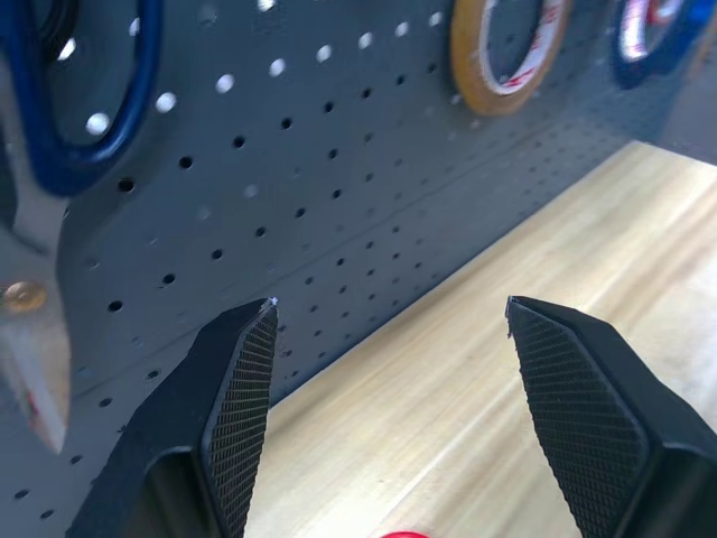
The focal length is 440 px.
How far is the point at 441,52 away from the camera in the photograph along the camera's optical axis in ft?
0.75

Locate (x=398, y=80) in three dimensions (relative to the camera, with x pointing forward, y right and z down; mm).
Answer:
(222, 20, -96)

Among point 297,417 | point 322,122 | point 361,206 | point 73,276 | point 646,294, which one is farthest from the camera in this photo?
point 646,294

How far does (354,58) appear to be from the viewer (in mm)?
192

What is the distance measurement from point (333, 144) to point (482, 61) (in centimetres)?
9.9

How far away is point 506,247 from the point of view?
0.41 metres

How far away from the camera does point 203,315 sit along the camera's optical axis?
0.695 feet

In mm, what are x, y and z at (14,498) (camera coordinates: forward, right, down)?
(202, -160, 105)

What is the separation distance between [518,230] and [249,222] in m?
0.30

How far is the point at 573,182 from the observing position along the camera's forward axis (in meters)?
0.47

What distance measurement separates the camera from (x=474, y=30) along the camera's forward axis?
0.22 m

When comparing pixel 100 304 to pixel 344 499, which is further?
pixel 344 499

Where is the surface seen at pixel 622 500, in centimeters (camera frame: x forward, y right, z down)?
(6.3, 3.8, 3.3)

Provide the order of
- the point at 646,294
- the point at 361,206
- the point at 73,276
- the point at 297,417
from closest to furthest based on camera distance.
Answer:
the point at 73,276
the point at 361,206
the point at 297,417
the point at 646,294

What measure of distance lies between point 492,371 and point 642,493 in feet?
0.85

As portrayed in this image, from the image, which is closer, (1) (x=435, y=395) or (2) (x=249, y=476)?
(2) (x=249, y=476)

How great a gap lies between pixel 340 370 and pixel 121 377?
0.489ft

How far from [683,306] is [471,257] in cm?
17.4

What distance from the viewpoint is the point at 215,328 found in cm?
8.3

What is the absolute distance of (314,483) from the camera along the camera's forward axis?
259 mm

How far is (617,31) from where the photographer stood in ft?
1.14

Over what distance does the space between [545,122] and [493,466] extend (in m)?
0.27

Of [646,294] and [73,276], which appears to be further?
[646,294]
